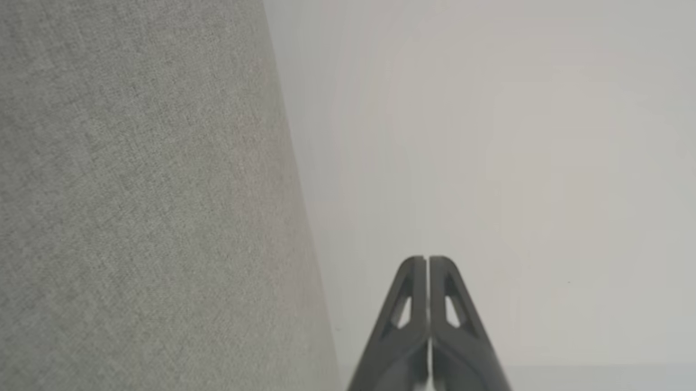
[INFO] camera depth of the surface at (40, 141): 170 millimetres
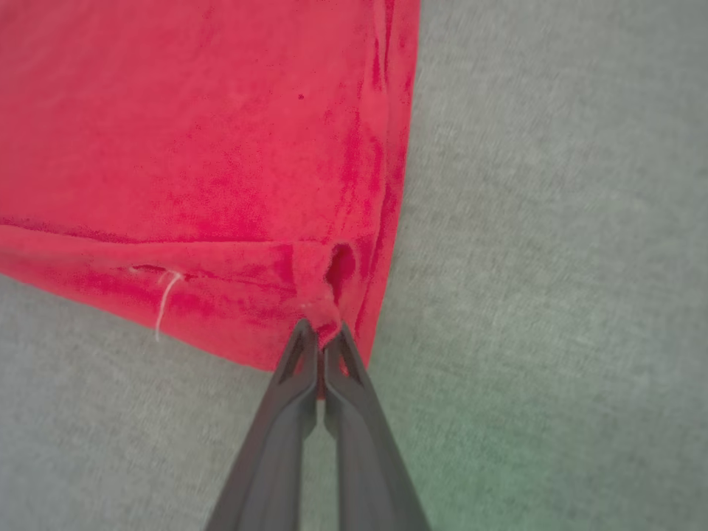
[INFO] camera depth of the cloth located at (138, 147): 152 millimetres
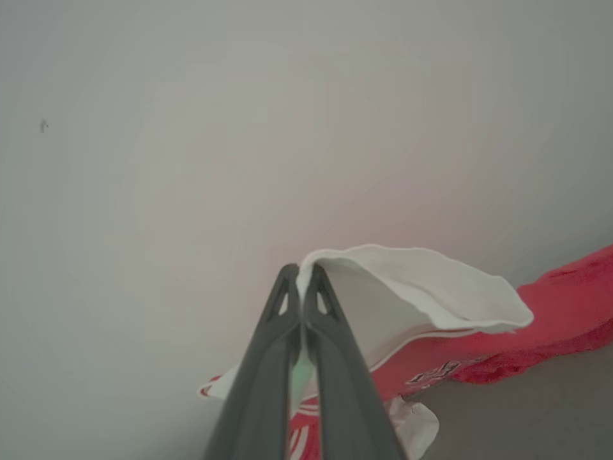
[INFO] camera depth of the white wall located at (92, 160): 268 millimetres
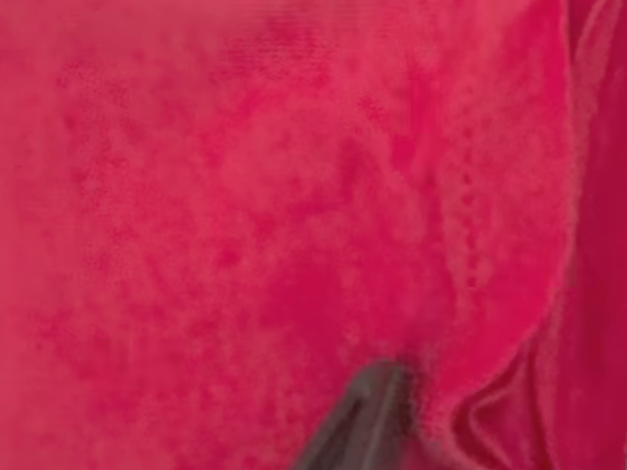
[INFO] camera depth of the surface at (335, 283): 106 millimetres
